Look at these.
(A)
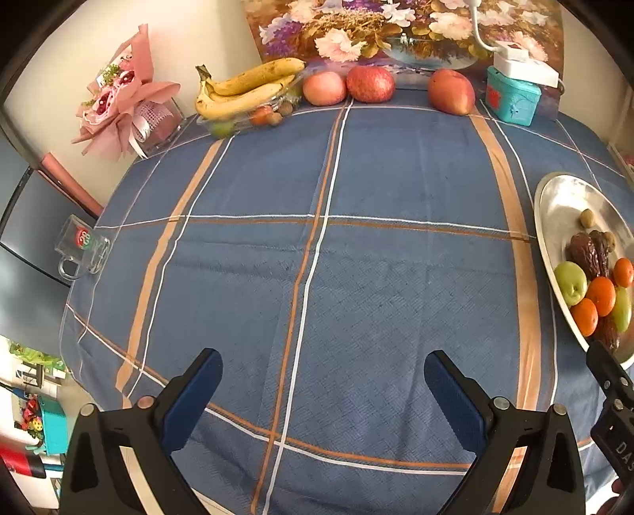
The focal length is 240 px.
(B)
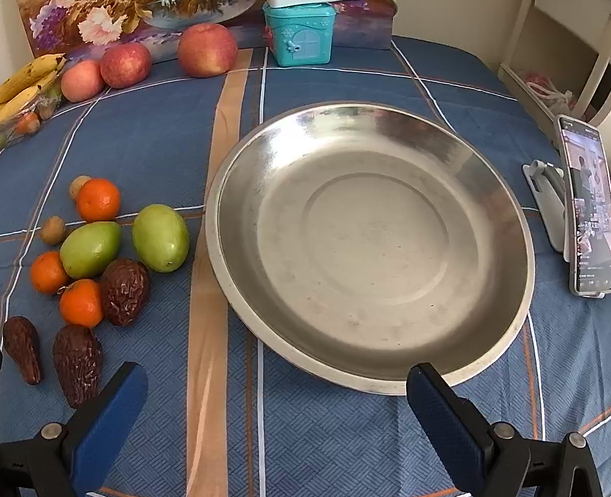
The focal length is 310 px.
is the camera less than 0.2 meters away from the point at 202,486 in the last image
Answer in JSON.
{"value": true}

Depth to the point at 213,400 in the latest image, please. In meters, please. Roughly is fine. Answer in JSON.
{"value_m": 0.16}

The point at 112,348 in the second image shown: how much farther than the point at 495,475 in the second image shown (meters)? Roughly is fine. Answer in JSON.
{"value_m": 0.12}

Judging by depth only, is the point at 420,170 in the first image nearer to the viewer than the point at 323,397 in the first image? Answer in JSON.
{"value": false}

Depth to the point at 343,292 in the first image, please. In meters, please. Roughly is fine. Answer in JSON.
{"value_m": 0.20}

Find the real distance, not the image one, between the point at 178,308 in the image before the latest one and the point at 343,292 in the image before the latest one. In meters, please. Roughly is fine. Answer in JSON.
{"value_m": 0.18}

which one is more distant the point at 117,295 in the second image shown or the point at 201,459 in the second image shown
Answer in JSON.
{"value": "point at 117,295 in the second image shown"}

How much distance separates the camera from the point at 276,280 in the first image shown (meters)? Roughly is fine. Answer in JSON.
{"value_m": 0.22}

